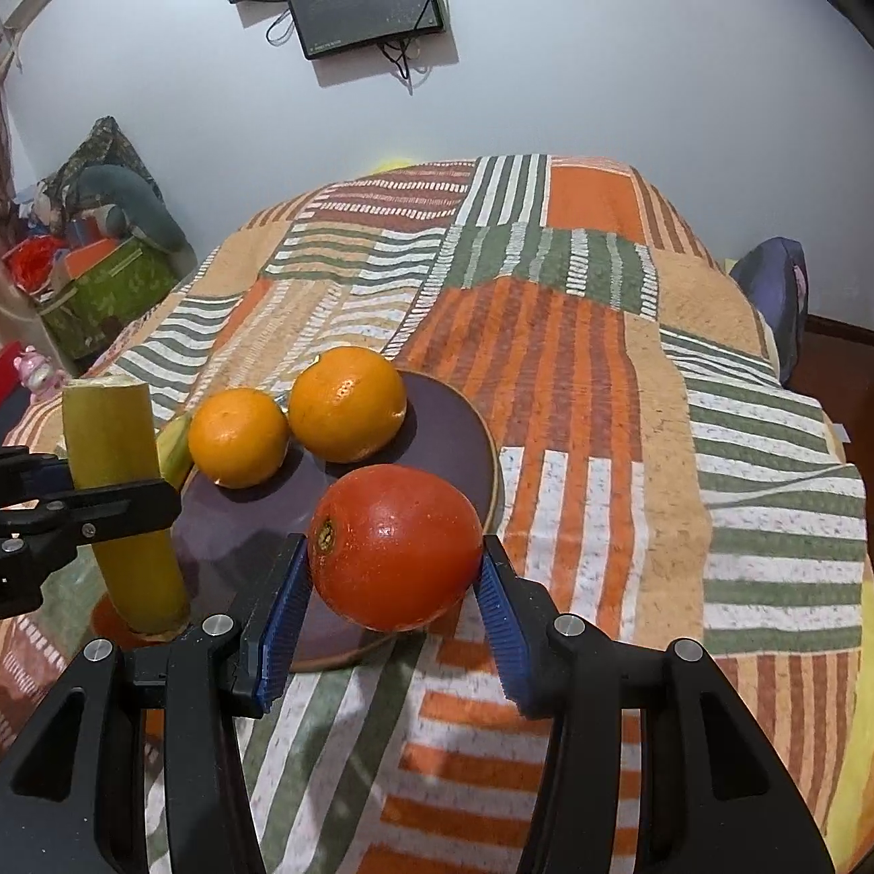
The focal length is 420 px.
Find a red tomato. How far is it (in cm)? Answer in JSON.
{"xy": [395, 541], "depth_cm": 9.1}
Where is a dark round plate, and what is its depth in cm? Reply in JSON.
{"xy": [227, 535], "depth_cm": 23.0}
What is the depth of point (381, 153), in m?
1.030
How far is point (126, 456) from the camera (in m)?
0.124
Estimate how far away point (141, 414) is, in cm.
12.7
